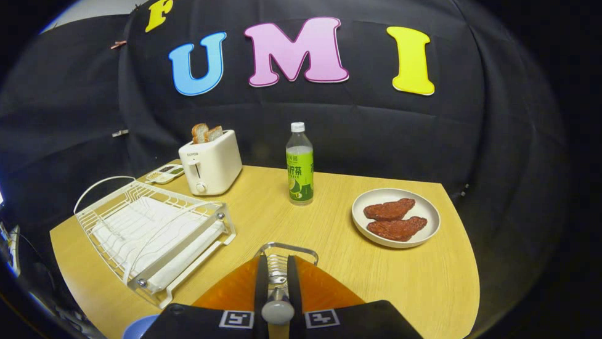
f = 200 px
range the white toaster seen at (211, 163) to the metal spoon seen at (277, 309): 48.3 cm
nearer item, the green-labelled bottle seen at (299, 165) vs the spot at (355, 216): the spot at (355, 216)
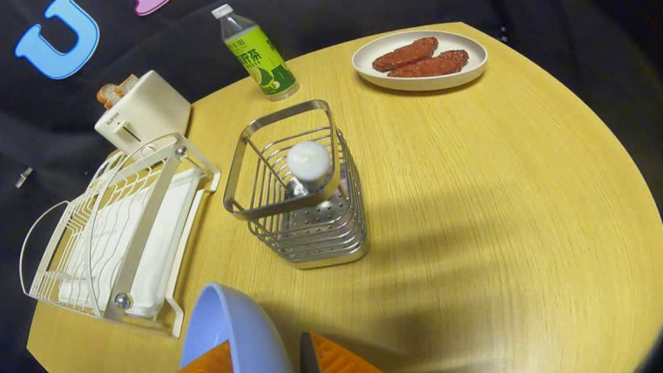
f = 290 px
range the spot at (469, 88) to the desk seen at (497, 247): 23.7 cm
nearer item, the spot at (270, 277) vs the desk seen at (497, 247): the desk seen at (497, 247)
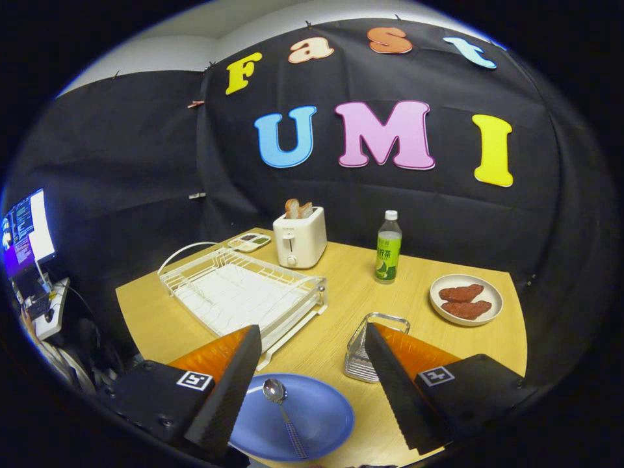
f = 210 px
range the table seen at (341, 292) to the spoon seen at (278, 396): 34.3 cm
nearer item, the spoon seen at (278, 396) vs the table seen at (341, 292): the spoon
